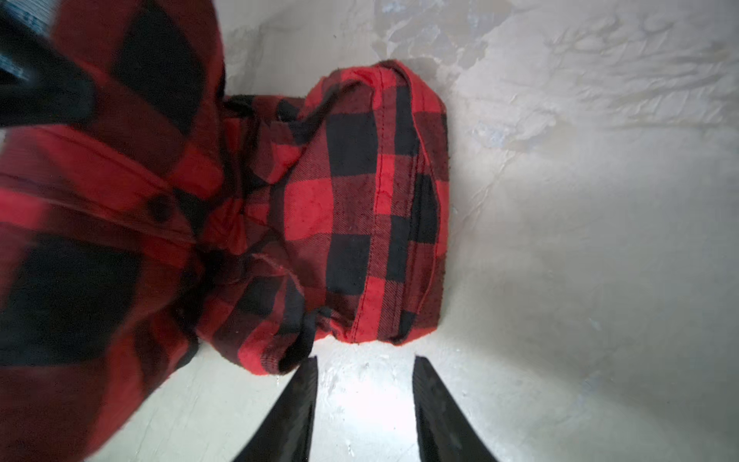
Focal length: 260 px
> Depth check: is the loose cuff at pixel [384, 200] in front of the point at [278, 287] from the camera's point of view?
yes
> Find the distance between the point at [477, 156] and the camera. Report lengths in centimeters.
Approximately 16.1 cm.
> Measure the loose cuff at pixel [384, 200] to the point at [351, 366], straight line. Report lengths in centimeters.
About 10.8 cm.
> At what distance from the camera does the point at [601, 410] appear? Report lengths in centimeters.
That's 12.1 cm.
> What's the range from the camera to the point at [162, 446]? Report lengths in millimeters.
Around 246 mm.
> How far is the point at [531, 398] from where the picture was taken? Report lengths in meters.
The camera is 0.133 m from the point at [531, 398].
